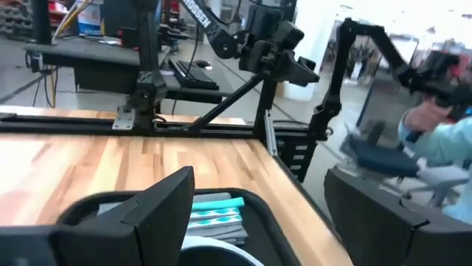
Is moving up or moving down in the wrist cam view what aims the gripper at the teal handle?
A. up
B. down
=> B
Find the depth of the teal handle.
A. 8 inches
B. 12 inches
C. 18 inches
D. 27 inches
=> C
